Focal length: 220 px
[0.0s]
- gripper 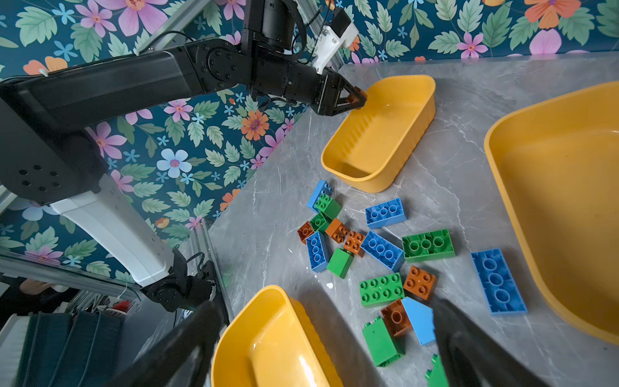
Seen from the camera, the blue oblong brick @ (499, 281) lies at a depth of 9.8 inches.
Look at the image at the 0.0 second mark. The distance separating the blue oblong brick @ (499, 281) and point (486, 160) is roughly 6.9 inches.
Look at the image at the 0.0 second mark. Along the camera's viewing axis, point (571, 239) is 9.5 inches out.
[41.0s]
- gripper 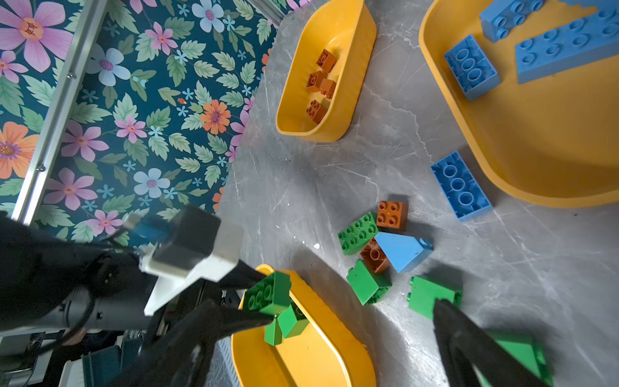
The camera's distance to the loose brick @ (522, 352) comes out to 6.4 inches.
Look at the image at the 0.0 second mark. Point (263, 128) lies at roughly 31.2 inches from the camera.
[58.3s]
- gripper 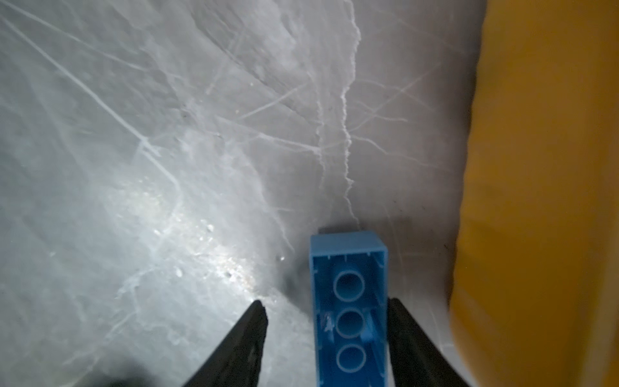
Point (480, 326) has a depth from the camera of 3.5 inches.
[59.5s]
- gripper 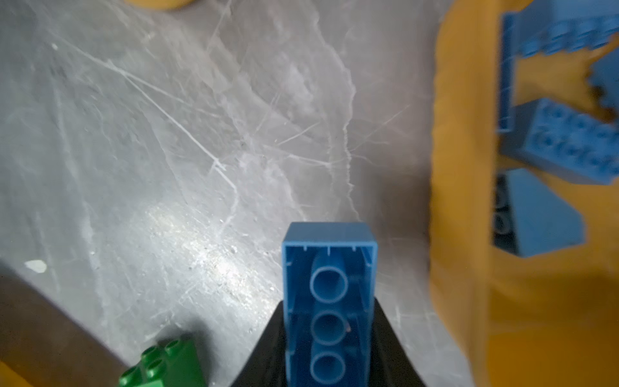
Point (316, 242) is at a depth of 2.8 inches.
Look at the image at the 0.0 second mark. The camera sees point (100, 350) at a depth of 23.2 inches.
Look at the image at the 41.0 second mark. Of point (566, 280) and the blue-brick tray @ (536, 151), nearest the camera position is point (566, 280).
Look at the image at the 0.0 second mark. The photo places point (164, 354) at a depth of 2.5 inches.
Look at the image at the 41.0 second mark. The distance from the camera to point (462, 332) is 2.9 inches.
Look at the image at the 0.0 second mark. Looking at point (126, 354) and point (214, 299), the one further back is point (126, 354).
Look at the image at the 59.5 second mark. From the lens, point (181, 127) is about 5.8 inches away.
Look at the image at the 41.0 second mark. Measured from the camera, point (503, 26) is 9.0 inches away.
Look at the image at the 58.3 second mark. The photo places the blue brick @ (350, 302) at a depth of 3.6 inches.
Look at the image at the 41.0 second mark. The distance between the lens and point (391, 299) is 10.6 inches.
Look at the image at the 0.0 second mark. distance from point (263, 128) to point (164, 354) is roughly 31.0 inches
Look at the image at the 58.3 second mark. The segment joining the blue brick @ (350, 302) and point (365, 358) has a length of 1.1 inches.
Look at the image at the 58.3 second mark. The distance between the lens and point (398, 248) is 4.5 inches.
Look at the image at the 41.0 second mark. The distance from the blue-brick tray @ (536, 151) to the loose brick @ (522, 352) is 6.4 inches.
